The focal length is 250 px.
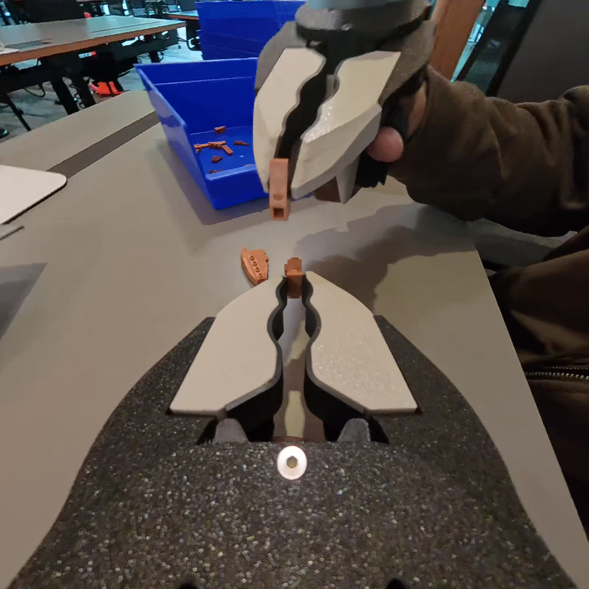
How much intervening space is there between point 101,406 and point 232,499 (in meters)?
0.186

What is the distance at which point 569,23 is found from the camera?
55.7cm

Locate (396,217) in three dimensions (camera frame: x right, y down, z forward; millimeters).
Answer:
(140, -106, 337)

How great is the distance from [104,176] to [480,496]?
50.5cm

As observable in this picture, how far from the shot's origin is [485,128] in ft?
0.744

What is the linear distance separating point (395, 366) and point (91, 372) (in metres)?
0.223

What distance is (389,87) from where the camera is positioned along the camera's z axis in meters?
0.114

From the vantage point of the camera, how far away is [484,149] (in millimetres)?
233

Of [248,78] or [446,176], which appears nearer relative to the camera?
[446,176]

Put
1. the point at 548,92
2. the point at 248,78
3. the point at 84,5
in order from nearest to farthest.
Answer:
the point at 248,78 < the point at 548,92 < the point at 84,5

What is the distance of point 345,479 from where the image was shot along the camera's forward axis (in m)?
0.047

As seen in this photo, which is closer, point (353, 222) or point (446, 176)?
point (446, 176)

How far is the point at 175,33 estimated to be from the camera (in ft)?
7.864

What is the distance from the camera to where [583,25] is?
1.797 feet

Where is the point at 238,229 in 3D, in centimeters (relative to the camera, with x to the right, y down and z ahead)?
(-6.9, -8.1, 30.6)

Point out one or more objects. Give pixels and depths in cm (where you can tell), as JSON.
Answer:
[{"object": "small brown brick", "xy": [293, 275], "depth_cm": 12.9}, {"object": "brown wedge-shaped assembly", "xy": [255, 264], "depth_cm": 25.0}, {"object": "tan brick", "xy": [279, 191], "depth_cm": 10.9}, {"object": "grey table", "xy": [127, 255], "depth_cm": 27.0}, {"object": "blue bin", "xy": [178, 105]}]

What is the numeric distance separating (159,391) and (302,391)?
0.136 metres

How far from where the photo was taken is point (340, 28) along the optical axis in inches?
5.25
